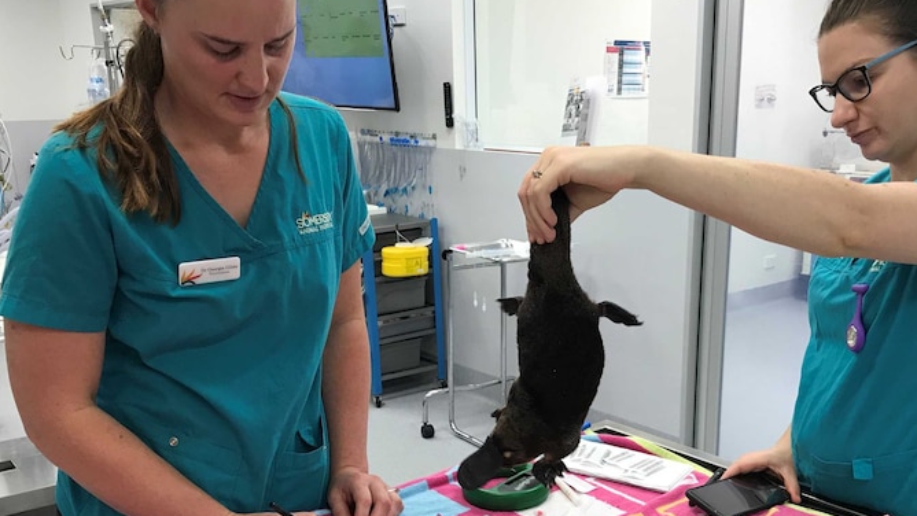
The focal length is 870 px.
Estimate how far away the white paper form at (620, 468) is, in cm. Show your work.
Edge pixels: (568, 456), (683, 483)
True span ≈ 20.7 cm
Apparent span = √((683 - 568)² + (483 - 456)²) = 118 px
Depth = focal length × true span / apparent span = 870 × 20.7 / 118 = 152.6 cm
